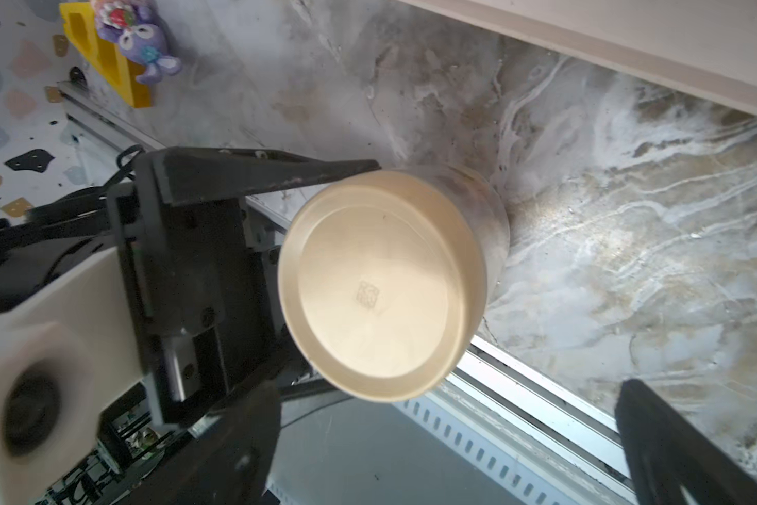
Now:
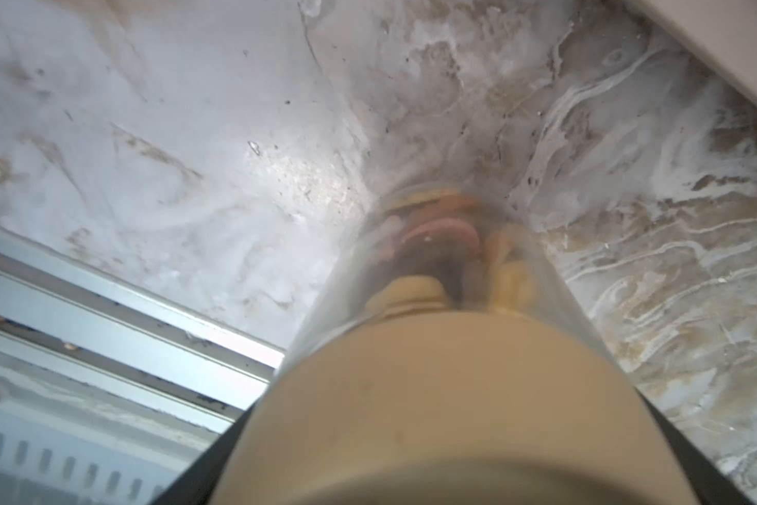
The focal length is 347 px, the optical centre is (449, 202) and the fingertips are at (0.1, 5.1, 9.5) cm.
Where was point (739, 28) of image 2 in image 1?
[626, 23]
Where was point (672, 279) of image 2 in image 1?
[640, 235]
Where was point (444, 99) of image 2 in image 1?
[439, 126]
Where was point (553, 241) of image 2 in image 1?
[528, 209]
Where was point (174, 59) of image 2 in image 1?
[326, 133]
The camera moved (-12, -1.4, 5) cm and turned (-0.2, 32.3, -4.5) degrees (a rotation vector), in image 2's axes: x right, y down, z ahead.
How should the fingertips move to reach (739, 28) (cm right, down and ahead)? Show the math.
Same point in image 1: (626, 23)
Lens distortion: small
With the camera's turn undone = (626, 23) rotated by (0.2, -32.3, 4.5) degrees = (429, 48)
Shift in x = 429 − 739 = -310 px
Pixels from centre = 429 − 449 = -20 px
Depth = (focal length × move right − pixels from centre × move ahead) ÷ shift = (347 × (-12) − (-20) × 5) ÷ (-310) = (-4164 − (-100)) ÷ (-310) = -4064 ÷ (-310) = 13.1 cm
Right of the camera ≈ 11.0 cm
Down from the camera ≈ -6.1 cm
From the fingertips = (right, down, depth) − fingertips = (11.0, -6.1, 13.1) − (0.1, 5.1, 9.5) = (10.9, -11.2, 3.6) cm
Is that point where the fingertips would close? no
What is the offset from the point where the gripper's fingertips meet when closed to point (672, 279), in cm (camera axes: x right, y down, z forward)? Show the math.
Same point in image 1: (640, 235)
Lens distortion: small
With the camera's turn undone = (640, 235) rotated by (0.2, -32.3, 4.5) degrees = (425, 236)
Shift in x = 425 − 672 = -247 px
Pixels from centre = 425 − 449 = -24 px
Depth = (focal length × move right − pixels from centre × move ahead) ÷ shift = (347 × (-12) − (-24) × 5) ÷ (-247) = (-4164 − (-120)) ÷ (-247) = -4044 ÷ (-247) = 16.4 cm
Right of the camera ≈ 10.6 cm
Down from the camera ≈ 3.4 cm
From the fingertips = (right, down, depth) − fingertips = (10.6, 3.4, 16.4) − (0.1, 5.1, 9.5) = (10.5, -1.7, 6.9) cm
Is that point where the fingertips would close? no
